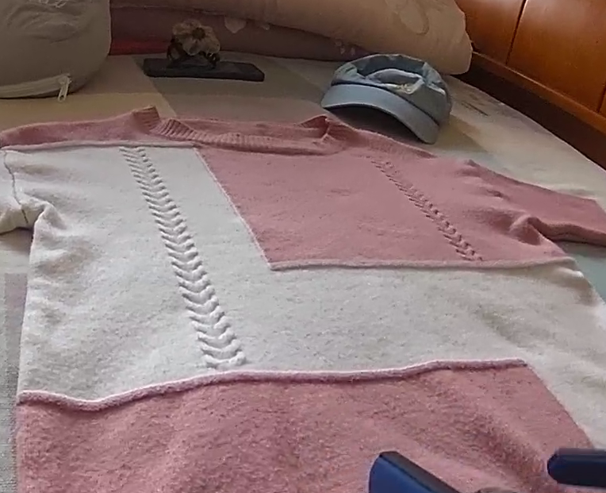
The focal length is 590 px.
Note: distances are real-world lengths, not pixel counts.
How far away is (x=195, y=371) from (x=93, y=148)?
29.4 cm

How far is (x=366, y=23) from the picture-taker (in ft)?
3.283

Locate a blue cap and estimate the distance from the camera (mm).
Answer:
[389, 95], 744 mm

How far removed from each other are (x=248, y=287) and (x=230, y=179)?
0.157 meters

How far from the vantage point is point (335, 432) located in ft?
0.868

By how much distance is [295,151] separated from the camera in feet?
1.862

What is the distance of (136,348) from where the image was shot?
28.4 centimetres

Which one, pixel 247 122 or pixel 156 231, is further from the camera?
pixel 247 122

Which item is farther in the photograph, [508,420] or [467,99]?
[467,99]

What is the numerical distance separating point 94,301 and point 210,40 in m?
0.568

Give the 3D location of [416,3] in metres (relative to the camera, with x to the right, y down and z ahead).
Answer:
(0.233, -0.465, 1.060)

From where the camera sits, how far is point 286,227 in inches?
16.91

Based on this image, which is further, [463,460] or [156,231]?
[156,231]

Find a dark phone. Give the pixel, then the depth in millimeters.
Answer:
(204,69), 775 millimeters

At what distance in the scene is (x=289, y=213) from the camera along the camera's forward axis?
0.453 metres

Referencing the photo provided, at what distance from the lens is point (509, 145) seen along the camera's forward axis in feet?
2.756

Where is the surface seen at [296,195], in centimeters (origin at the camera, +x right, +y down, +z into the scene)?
(-0.5, -4.2, 48.5)

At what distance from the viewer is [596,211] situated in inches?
25.98

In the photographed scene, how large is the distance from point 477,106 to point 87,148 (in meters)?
0.746
